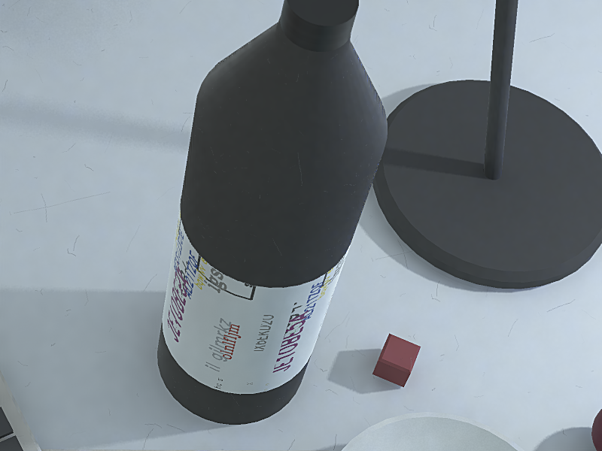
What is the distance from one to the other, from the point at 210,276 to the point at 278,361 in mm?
85

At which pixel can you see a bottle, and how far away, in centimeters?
(268, 212), 60.0 centimeters

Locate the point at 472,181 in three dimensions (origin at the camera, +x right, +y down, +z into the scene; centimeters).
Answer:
(11.1, -2.9, 88.2)

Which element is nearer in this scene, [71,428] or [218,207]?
[218,207]

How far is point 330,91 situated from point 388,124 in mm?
335

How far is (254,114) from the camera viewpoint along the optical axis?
576mm

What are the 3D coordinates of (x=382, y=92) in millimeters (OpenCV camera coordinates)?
(56, -92, 936)

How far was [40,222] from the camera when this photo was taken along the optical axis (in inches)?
32.81

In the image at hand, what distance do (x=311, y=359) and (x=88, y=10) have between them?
30.1 centimetres

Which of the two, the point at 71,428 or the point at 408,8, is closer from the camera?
the point at 71,428

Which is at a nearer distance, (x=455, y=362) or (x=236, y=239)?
(x=236, y=239)

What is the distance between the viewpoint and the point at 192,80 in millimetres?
914

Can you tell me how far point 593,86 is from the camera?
0.97 meters

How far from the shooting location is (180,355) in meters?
0.74

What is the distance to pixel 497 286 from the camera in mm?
854

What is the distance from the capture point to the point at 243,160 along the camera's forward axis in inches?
23.02

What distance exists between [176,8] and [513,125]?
24.7 cm

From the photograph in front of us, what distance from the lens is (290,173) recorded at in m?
0.58
